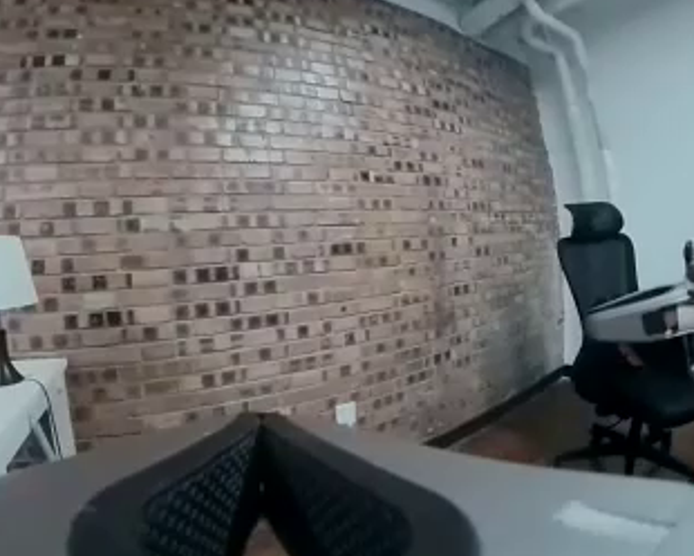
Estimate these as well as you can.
A string stretched from the spot at [182, 267] to the spot at [522, 276] would measure 1.97 meters.
In the comparison between the spot at [97, 301] and the spot at [522, 151], the closer to the camera is the spot at [97, 301].
The segment joining the spot at [498, 404] and the spot at [97, 301] has a length of 2.12 meters.
